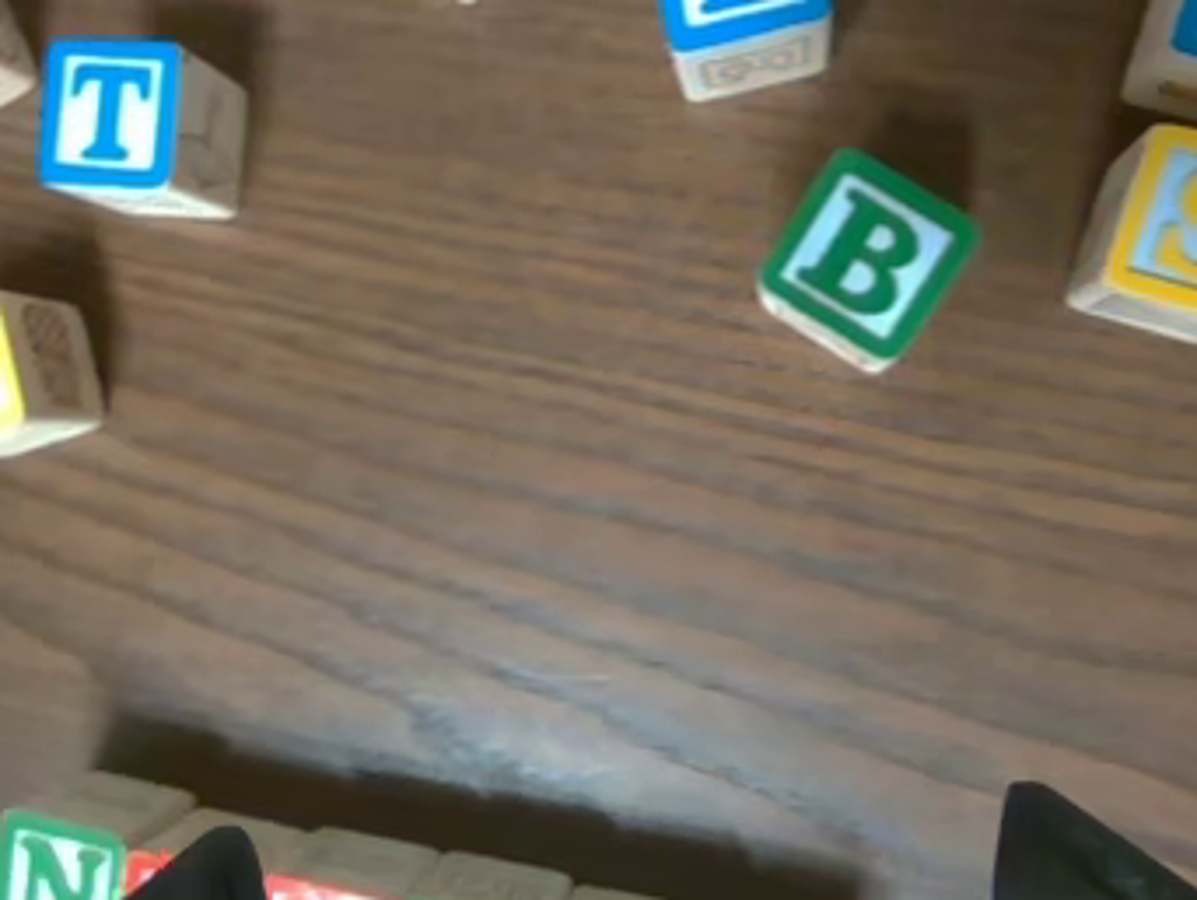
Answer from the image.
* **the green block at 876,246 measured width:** 1.2 inches
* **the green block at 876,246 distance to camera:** 8.1 inches
